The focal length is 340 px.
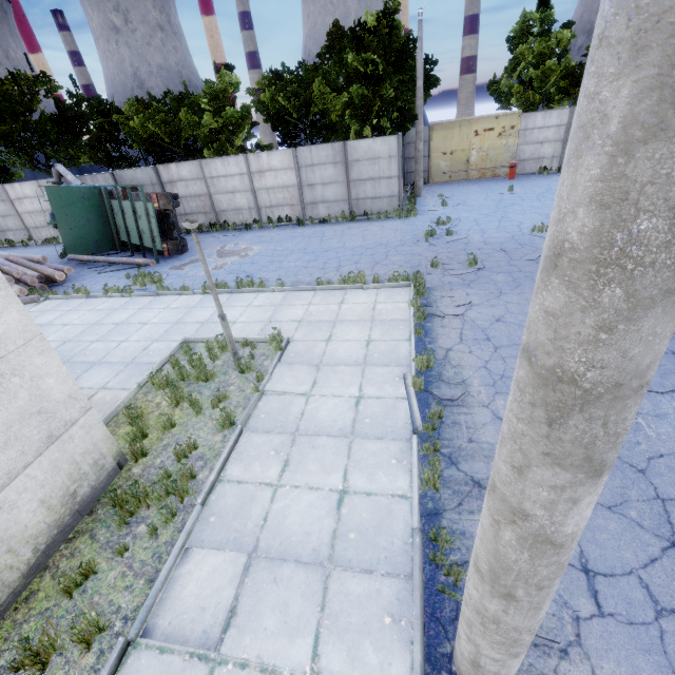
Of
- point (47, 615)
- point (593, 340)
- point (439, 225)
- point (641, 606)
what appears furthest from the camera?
point (439, 225)

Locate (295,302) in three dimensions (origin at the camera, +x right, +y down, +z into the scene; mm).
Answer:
(-1298, -1101, 10516)

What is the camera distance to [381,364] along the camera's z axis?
24.1ft

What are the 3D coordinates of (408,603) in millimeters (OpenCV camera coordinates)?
(778, 2910, 3688)

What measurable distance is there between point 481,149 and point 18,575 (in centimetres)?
2890

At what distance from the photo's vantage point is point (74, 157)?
24.0 meters

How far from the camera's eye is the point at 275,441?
585cm

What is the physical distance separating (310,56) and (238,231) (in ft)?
267

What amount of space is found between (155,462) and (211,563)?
2.27 metres

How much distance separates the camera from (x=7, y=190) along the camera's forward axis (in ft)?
72.8

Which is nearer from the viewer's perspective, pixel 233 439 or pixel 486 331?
pixel 233 439

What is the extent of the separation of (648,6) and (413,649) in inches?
178

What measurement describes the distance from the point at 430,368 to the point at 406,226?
11.2 meters

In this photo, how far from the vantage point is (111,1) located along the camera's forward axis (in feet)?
251

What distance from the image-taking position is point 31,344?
14.3ft

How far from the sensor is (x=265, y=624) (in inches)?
144

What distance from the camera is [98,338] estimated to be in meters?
10.0

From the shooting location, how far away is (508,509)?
5.51ft

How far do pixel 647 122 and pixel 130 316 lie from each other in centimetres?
1269

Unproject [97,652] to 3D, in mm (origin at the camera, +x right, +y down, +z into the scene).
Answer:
(-2590, 3398, 3643)

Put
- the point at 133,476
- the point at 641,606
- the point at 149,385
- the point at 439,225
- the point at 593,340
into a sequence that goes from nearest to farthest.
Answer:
1. the point at 593,340
2. the point at 641,606
3. the point at 133,476
4. the point at 149,385
5. the point at 439,225

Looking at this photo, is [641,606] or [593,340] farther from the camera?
[641,606]

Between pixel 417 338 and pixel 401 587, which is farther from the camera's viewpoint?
pixel 417 338
